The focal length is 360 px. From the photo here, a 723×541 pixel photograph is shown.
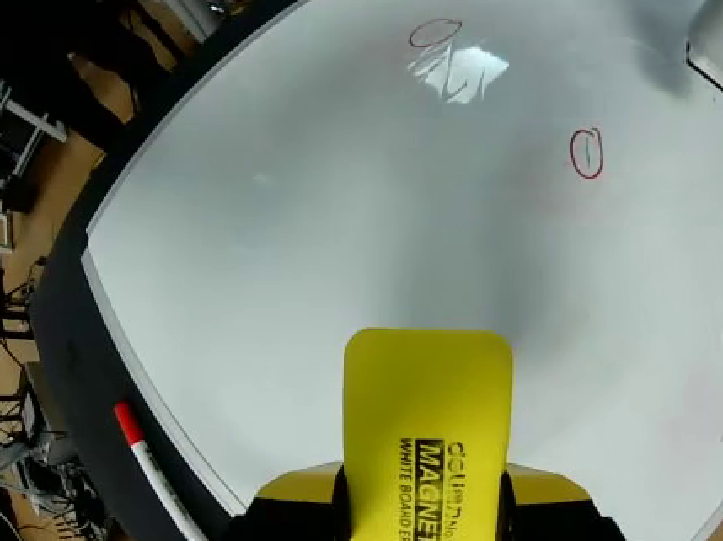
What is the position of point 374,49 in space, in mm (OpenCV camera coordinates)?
(3, -178, 246)

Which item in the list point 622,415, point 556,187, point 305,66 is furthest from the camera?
point 305,66

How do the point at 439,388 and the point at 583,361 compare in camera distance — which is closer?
the point at 439,388

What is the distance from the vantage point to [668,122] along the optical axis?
0.177 meters

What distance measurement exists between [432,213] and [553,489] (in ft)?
0.536

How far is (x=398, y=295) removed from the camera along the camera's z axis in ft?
0.654

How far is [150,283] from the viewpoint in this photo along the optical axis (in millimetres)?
253

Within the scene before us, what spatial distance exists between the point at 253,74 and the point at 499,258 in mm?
258

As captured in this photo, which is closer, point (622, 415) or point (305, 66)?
point (622, 415)

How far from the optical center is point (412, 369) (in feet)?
0.311

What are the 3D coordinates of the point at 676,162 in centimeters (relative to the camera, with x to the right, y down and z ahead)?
(21.6, -8.8, 17.0)

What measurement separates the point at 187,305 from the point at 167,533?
0.197 m

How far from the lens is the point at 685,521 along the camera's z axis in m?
0.116

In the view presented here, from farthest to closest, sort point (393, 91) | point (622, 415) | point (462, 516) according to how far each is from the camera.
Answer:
point (393, 91)
point (622, 415)
point (462, 516)

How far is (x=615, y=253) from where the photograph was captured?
0.172 metres

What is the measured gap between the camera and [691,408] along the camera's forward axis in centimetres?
13.6

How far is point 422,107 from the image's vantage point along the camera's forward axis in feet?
0.732

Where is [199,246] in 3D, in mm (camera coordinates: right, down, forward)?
(-120, -20, 244)

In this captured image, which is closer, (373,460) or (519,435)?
(373,460)

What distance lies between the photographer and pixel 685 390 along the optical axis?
0.141 m

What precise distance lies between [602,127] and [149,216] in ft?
1.177

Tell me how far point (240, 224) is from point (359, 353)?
0.172m

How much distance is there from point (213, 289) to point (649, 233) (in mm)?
291
